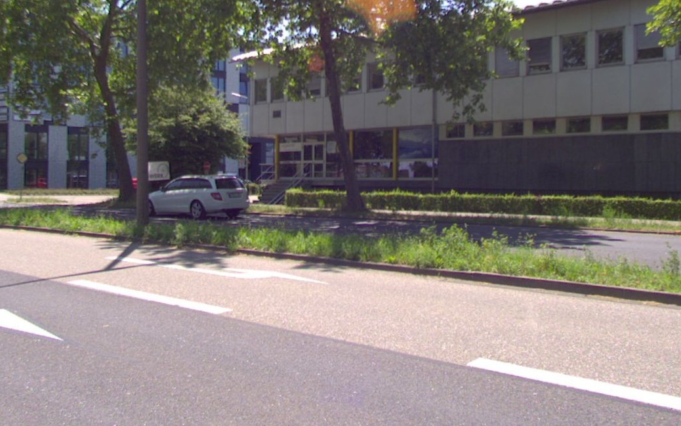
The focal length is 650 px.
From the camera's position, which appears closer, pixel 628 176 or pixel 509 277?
pixel 509 277

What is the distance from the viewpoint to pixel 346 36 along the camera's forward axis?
21.1 m

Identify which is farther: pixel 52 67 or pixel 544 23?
pixel 52 67

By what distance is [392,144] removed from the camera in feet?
125

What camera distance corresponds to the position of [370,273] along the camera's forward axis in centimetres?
1002

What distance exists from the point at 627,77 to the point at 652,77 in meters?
0.93

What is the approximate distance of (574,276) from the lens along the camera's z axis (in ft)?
27.8

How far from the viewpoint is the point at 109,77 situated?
34.9 m

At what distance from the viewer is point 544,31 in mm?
28191

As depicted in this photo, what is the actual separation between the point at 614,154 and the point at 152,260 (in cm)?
2138

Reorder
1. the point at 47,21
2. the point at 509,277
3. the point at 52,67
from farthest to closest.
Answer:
1. the point at 52,67
2. the point at 47,21
3. the point at 509,277

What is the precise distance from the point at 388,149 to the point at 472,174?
7.83 metres

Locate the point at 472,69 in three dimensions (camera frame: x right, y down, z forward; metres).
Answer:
(4.07, -4.34, 20.16)

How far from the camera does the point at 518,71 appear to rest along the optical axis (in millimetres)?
29051

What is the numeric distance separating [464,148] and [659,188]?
344 inches

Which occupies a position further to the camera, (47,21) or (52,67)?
(52,67)

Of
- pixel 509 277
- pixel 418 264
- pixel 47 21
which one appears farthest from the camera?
pixel 47 21

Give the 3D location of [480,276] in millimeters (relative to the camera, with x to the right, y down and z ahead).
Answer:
(1916, 833, 9146)

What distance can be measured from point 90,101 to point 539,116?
20510mm

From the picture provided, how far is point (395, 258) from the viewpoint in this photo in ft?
33.7

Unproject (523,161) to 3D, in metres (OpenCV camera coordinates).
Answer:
(8.21, -2.26, 29.63)

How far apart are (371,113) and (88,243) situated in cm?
2176

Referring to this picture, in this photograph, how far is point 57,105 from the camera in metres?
34.4
